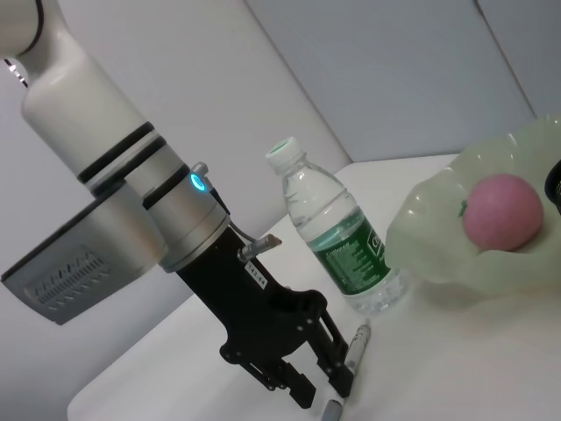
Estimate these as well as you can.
What would you say the width of the bottle is, in cm? Roughly is fine. Write numbers in words. -> Six centimetres
Measure the bottle for me, longest side. Use cm. Roughly is fine. Write numbers in words. -> Eighteen centimetres
How far away from the viewer does the pen sit, in cm? Roughly is fine. Write numbers in words. -> Forty-six centimetres
How far back from the lens is the bottle, in cm? Roughly is fine. Write numbers in words. -> Forty-seven centimetres
